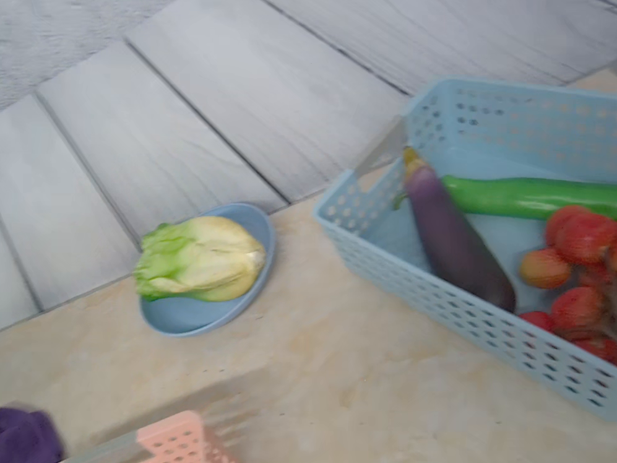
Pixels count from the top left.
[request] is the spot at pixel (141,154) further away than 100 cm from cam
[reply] no
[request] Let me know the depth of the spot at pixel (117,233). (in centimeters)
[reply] Looks like 59 cm.
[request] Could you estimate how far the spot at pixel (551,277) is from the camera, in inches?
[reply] That's 13 in.
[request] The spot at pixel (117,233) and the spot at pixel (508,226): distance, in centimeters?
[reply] About 50 cm.
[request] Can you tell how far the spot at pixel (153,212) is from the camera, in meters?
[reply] It's roughly 0.57 m from the lens.
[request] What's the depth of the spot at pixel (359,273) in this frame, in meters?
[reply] Its depth is about 0.43 m.
